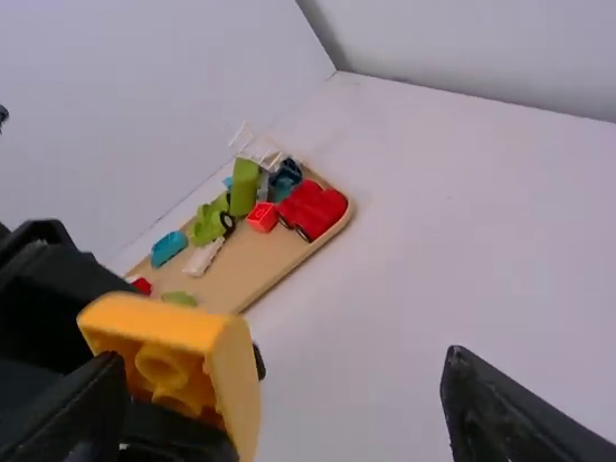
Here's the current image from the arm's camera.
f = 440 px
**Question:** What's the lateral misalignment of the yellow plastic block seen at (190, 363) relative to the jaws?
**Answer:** left: 1.9 centimeters

